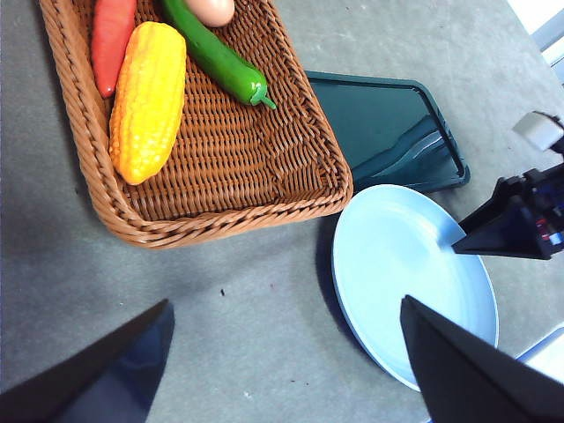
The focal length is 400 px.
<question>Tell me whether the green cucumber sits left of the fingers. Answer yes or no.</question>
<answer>Yes</answer>
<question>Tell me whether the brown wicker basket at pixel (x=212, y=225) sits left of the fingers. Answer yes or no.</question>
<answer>Yes</answer>
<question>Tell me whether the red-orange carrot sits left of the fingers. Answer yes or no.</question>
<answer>Yes</answer>
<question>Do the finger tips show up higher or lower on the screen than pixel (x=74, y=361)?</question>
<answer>Higher</answer>
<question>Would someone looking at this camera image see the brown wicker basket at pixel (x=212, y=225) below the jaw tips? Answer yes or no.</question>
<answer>No</answer>
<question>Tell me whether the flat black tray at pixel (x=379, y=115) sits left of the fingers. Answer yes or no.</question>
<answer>No</answer>
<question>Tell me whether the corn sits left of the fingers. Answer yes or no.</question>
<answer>Yes</answer>
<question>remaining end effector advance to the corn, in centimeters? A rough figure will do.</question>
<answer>18</answer>
